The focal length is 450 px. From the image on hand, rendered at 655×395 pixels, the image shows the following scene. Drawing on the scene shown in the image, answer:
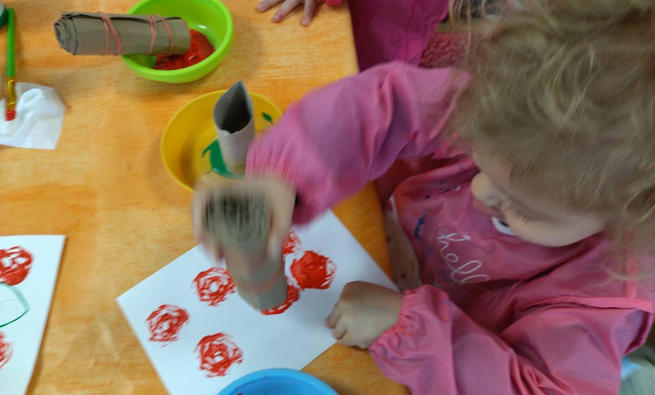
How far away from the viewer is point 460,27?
0.47m

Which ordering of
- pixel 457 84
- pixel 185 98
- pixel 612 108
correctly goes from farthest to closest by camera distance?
pixel 185 98
pixel 457 84
pixel 612 108

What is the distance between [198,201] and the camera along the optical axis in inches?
15.0

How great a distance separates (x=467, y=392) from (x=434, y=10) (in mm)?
689

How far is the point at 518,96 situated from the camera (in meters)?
0.38

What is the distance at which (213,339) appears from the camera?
538mm

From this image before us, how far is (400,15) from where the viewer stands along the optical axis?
0.90 m

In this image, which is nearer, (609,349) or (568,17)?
(568,17)

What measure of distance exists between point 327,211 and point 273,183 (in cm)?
16

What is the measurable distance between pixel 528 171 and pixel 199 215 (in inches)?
11.4

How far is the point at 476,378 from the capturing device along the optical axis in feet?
1.68

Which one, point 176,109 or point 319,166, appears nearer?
point 319,166

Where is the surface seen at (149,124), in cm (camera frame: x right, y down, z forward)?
(-26, -11, 66)

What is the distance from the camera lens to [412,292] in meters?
0.55

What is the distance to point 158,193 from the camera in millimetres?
617

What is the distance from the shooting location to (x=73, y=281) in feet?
1.85

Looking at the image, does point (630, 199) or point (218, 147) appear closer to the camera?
point (630, 199)

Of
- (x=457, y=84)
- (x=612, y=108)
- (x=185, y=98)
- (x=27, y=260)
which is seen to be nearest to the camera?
(x=612, y=108)

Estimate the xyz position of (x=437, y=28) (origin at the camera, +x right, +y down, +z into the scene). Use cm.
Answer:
(24, -37, 99)

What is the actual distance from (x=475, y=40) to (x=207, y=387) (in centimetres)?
47

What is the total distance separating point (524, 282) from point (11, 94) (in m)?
0.80

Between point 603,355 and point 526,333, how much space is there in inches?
3.2

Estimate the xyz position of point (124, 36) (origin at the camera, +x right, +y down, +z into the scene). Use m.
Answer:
(-0.29, -0.23, 0.64)
